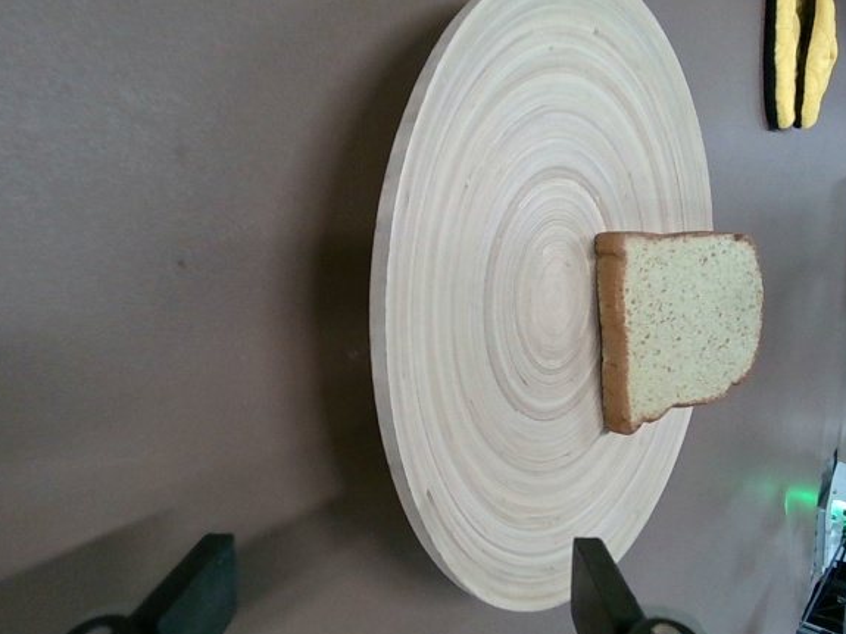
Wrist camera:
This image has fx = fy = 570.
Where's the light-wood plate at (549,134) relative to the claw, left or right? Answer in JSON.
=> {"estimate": "right"}
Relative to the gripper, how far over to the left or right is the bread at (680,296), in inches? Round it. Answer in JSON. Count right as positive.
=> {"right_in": 6}
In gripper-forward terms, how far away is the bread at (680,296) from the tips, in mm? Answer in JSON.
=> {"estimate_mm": 185}
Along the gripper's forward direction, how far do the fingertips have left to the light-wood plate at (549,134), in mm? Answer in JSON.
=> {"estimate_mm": 122}
